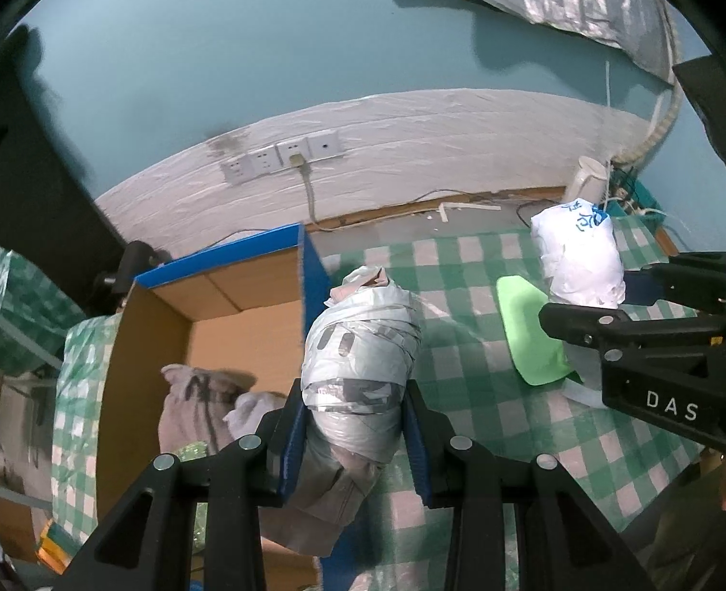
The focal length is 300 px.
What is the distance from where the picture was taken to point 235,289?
31.3cm

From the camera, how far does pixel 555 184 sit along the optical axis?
902mm

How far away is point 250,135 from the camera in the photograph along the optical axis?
0.661 meters

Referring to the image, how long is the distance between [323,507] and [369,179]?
87.5 centimetres

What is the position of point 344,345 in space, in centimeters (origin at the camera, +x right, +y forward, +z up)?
(-0.6, 10.0, -1.7)

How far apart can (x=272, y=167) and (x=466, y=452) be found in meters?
0.849

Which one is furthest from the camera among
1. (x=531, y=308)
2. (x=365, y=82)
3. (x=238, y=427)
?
(x=365, y=82)

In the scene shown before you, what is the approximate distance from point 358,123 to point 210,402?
72.9 centimetres

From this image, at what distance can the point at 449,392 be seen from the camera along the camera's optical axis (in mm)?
272

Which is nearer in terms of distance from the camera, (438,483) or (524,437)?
(438,483)

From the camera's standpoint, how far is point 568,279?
0.114m

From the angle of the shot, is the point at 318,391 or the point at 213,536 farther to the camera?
the point at 318,391

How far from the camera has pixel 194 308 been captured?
0.333m

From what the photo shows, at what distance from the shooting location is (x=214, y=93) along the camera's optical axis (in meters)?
0.534

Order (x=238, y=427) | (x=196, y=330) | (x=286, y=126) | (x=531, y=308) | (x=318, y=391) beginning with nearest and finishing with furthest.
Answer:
(x=318, y=391) → (x=238, y=427) → (x=531, y=308) → (x=196, y=330) → (x=286, y=126)

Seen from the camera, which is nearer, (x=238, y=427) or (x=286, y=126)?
(x=238, y=427)

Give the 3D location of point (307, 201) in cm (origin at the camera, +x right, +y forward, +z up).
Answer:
(-17.1, 87.8, 29.6)

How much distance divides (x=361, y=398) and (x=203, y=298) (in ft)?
0.979

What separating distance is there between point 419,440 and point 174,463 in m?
0.071

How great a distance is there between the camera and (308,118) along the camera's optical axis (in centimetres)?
65.5

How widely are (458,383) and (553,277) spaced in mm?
183

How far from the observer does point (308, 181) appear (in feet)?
2.679

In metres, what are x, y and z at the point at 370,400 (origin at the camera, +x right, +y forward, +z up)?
(0.003, 0.093, -0.035)
